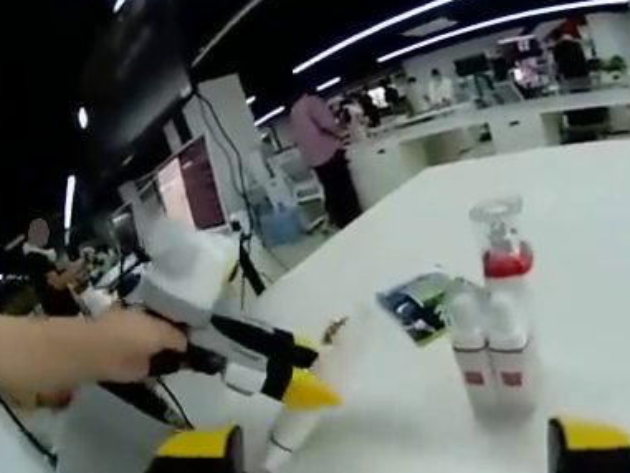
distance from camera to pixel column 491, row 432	22 cm
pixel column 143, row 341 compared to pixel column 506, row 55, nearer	pixel column 143, row 341
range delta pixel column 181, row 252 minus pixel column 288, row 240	-367 cm
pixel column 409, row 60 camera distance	500 cm
